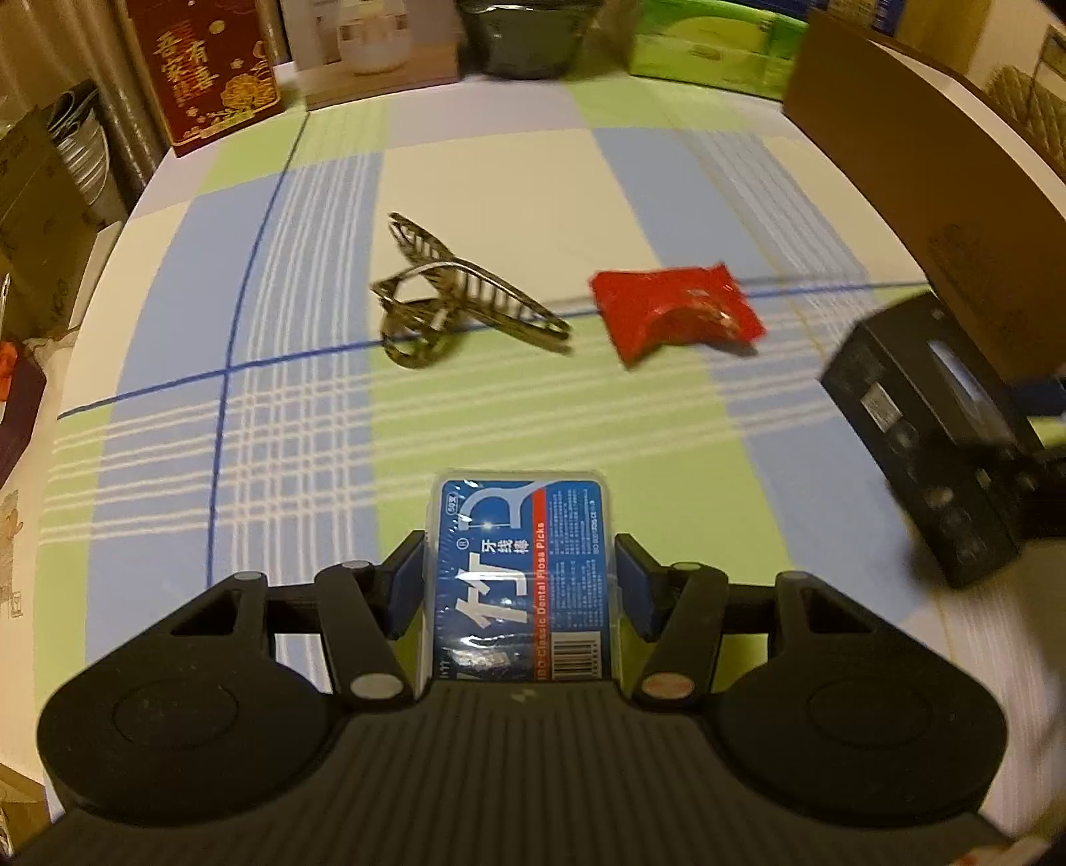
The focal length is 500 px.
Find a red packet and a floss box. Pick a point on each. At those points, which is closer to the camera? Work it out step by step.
Red packet: pixel (676, 312), depth: about 20.1 cm
Floss box: pixel (520, 565), depth: about 13.1 cm
Comparison: 13.1 < 20.1
Closer to the camera: floss box
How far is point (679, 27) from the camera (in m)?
0.317
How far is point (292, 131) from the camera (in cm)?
31.7
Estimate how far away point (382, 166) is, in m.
0.285
